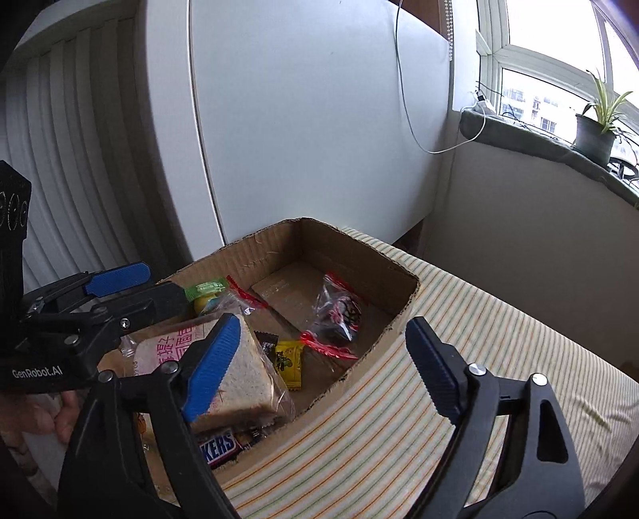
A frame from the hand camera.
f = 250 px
- I'm checking: the spot at (318, 414) further than 4 inches from the camera?
- Yes
- In this image, which is closer: the spot at (316, 169) or the spot at (243, 296)?
- The spot at (243, 296)
- depth of the spot at (326, 175)
(Unit: inches)
- Roughly 12.4 inches
- Which is the closer of the two, the spot at (368, 450) or the spot at (202, 210)?
- The spot at (368, 450)
- Please give distance of the spot at (368, 450) from the spot at (202, 210). (Unit: inches)
- Roughly 9.5 inches
- What's the distance from my viewpoint to the spot at (167, 205) (inches)?
- Roughly 7.5 inches
